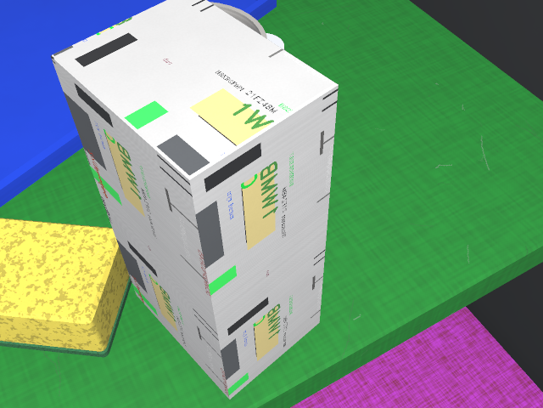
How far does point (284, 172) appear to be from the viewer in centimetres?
23.0

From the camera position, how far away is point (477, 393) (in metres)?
0.944

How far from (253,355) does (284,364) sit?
33 millimetres

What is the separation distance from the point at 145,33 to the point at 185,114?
0.052 metres

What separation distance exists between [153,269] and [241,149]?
11.8 cm

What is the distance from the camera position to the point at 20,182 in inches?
16.54

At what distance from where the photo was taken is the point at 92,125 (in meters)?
0.244

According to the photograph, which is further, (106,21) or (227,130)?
(106,21)

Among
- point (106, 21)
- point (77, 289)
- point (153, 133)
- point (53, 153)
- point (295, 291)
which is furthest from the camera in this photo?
point (106, 21)

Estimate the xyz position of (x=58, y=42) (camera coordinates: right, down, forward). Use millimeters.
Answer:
(-184, -140, 531)

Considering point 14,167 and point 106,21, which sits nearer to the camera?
point 14,167

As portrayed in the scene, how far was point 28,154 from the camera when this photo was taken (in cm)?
44.4

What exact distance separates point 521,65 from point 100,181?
591 millimetres

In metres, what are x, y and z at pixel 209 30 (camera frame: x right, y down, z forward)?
(-0.025, -0.069, 0.243)

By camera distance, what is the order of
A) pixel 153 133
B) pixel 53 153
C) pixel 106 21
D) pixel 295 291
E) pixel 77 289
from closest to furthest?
pixel 153 133 → pixel 295 291 → pixel 77 289 → pixel 53 153 → pixel 106 21

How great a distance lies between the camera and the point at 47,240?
0.346 metres

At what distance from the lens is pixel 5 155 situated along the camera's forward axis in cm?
44.3

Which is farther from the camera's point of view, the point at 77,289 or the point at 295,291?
the point at 77,289

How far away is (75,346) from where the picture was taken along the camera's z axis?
33.6 cm

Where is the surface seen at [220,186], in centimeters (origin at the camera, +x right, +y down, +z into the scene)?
(-1.7, -0.6, 20.7)

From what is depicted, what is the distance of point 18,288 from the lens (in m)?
0.326

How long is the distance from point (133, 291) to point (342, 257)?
130mm

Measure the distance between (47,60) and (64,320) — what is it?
11.05 inches
